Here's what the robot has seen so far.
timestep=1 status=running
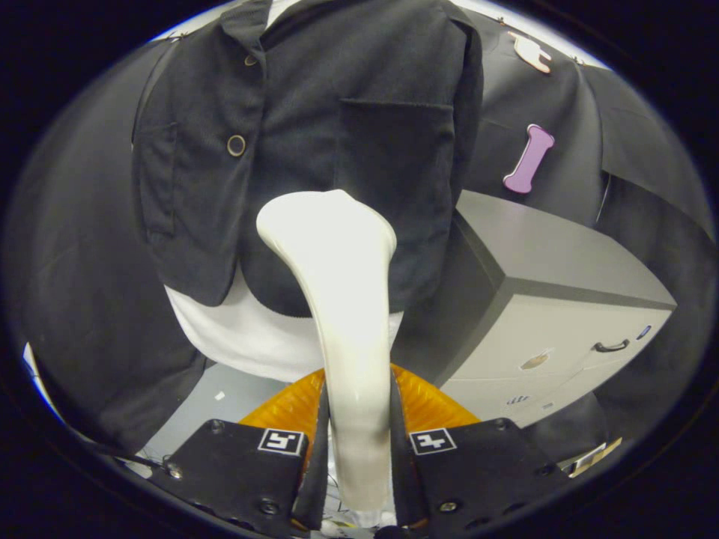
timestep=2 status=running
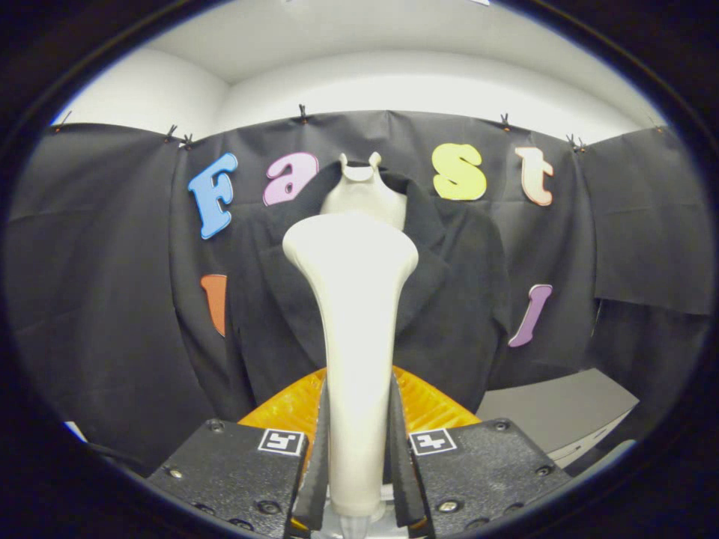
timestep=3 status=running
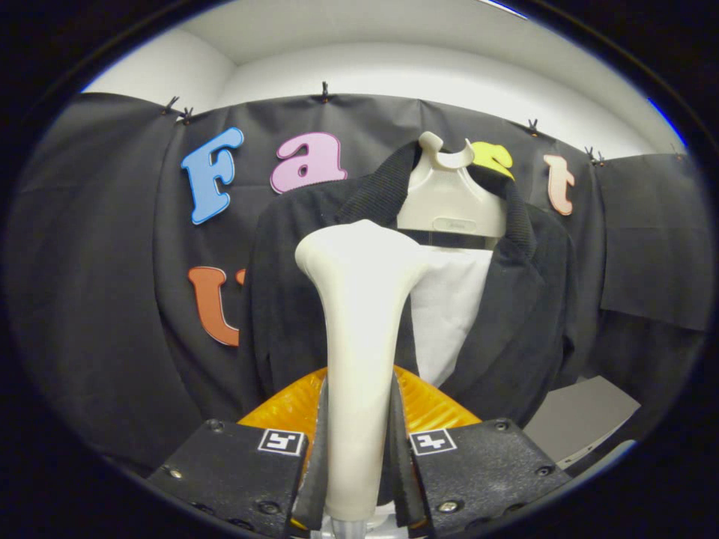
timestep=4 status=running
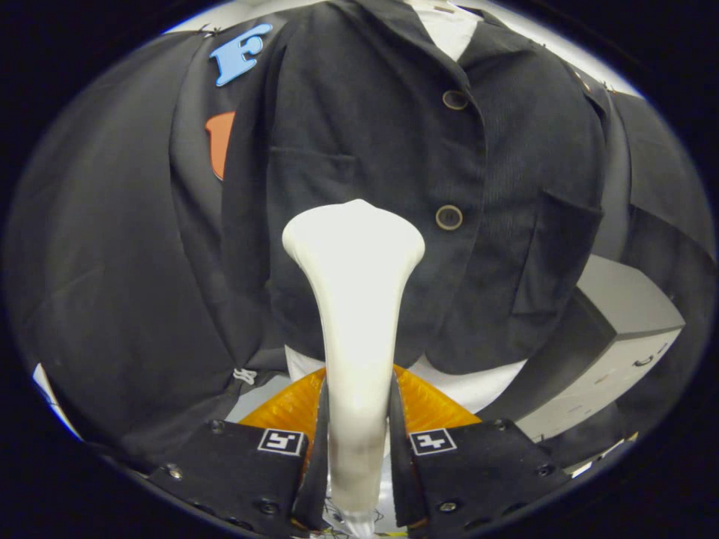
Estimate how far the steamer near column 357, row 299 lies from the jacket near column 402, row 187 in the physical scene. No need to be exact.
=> Approximately 12 cm
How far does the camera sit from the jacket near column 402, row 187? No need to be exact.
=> Approximately 18 cm
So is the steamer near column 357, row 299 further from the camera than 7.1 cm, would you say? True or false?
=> True
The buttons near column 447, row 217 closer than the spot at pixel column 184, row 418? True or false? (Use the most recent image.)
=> True
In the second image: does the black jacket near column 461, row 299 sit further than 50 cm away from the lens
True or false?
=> False
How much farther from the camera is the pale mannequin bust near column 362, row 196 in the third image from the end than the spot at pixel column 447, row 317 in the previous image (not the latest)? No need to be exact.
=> 11 cm
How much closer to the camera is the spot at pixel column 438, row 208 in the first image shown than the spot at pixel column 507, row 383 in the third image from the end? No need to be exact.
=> 58 cm
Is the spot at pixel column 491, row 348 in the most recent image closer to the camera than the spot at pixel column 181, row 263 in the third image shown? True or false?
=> True
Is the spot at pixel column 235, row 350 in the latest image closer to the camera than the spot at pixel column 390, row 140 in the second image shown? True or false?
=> False
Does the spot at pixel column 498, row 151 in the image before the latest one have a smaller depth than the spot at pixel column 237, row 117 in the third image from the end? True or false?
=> True
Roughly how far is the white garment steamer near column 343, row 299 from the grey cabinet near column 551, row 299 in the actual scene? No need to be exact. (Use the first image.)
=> Approximately 17 cm
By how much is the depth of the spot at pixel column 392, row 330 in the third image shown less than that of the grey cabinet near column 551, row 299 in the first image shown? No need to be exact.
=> 3 cm
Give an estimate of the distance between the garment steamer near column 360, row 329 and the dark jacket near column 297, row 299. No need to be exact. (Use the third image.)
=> Approximately 11 cm
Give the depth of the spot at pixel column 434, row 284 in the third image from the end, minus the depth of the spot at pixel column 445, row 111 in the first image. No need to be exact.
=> 13 cm
